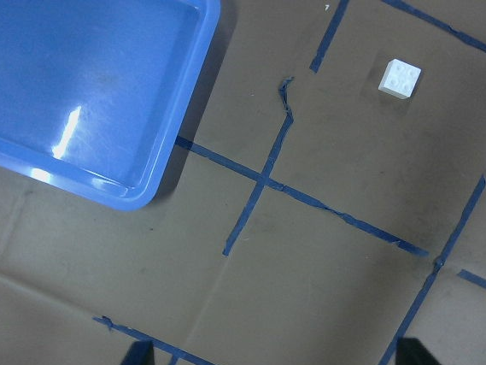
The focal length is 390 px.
From the camera's view, which way should the gripper move to reach the block near column 400, row 79: left or right?
[A] right
[B] left
A
Judged from the camera's view, is the sentence 'the block near column 400, row 79 is not on the gripper's right' false or true?
[A] true
[B] false
B
